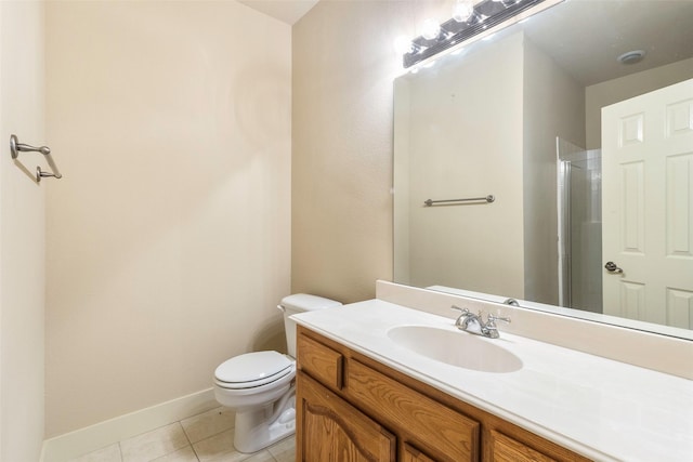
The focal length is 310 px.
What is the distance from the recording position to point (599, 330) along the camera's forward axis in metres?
0.93

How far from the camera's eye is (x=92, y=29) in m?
1.61

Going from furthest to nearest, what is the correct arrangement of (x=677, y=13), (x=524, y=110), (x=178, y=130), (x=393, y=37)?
1. (x=178, y=130)
2. (x=393, y=37)
3. (x=524, y=110)
4. (x=677, y=13)

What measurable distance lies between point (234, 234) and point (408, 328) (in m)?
1.37

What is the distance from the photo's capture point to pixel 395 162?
5.23 ft

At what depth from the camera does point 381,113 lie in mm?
1656

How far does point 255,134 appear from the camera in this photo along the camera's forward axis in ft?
7.07

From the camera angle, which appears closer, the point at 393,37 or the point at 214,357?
the point at 393,37

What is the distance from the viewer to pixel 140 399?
5.82ft

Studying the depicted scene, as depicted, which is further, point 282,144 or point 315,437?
point 282,144

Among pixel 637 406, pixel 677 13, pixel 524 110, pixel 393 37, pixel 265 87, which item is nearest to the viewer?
pixel 637 406

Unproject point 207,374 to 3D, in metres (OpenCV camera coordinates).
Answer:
(-0.89, 0.92, 1.99)

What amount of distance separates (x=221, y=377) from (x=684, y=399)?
1626 mm

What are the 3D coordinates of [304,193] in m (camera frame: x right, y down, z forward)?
(-0.29, -0.27, 2.20)

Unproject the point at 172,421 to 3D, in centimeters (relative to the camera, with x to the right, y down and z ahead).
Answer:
(-103, 113, 186)

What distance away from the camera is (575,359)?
90 cm

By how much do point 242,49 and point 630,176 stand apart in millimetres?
2192

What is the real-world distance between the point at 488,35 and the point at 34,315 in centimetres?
216

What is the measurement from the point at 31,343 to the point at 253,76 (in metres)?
1.86

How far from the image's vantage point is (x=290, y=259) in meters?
2.34

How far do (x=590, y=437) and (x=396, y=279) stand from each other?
41.5 inches

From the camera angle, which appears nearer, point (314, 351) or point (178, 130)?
point (314, 351)

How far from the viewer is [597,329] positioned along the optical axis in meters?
0.93
